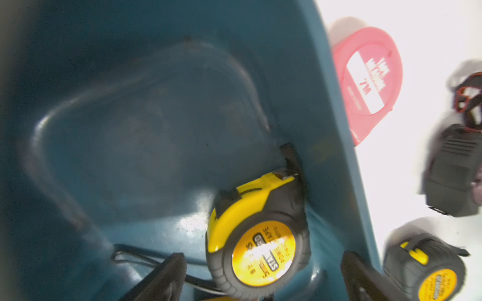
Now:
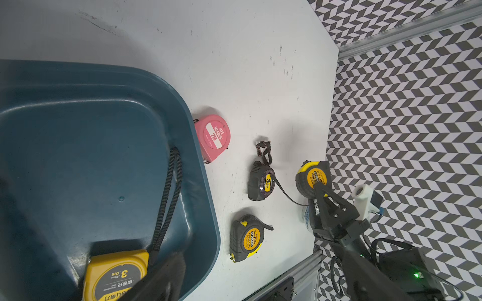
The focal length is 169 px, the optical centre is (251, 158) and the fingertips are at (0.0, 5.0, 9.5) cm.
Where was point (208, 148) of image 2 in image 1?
[354, 116]
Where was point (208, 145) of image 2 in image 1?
[354, 109]
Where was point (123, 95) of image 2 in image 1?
[179, 41]
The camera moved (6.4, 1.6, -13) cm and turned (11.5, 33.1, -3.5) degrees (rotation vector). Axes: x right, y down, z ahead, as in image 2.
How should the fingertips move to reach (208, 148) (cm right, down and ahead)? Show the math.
In image 1: (354, 116)
Lens distortion: small
Corrected for the turn = (354, 116) rotated by (-11.5, -33.1, 3.5) degrees = (246, 158)
Parallax in x = 246 - 208 = 38 px
Pixels from centre = 246 - 251 = -5 px
Depth = (focal length * move right - pixels from centre * move ahead) / parallax = (169 * 6.4 - (-5) * (-13)) / 38 = (1081.6 - 65) / 38 = 1016.6 / 38 = 26.8 cm
Right of the camera ~ -6.7 cm
Down from the camera ~ -1.4 cm
From the fingertips = (right, down, depth) - fingertips = (-6.7, -1.4, 26.8) - (0.0, 5.0, 9.5) = (-6.7, -6.4, 17.3) cm
Between the fingers? no
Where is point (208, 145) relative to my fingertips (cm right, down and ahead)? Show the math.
In image 1: (354, 109)
Lens distortion: small
Corrected for the turn = (354, 109) rotated by (-11.5, -33.1, 3.5) degrees = (246, 152)
Parallax in x = 246 - 208 = 38 px
Pixels from centre = 246 - 251 = -5 px
Depth = (focal length * move right - pixels from centre * move ahead) / parallax = (169 * 6.4 - (-5) * (-13)) / 38 = (1081.6 - 65) / 38 = 1016.6 / 38 = 26.8 cm
Right of the camera ~ -6.7 cm
Down from the camera ~ -1.9 cm
From the fingertips = (right, down, depth) - fingertips = (-6.7, -1.9, 26.8) - (0.0, 5.0, 9.5) = (-6.7, -6.9, 17.3) cm
Between the fingers? no
